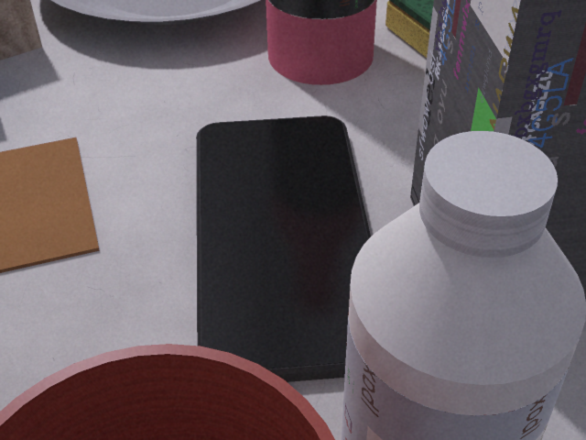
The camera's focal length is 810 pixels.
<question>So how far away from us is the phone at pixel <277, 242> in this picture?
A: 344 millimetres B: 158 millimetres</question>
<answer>A</answer>
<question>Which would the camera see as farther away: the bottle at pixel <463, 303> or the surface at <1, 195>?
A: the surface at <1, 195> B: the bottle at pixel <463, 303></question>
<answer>A</answer>
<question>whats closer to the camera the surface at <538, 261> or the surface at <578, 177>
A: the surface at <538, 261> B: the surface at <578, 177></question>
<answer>A</answer>
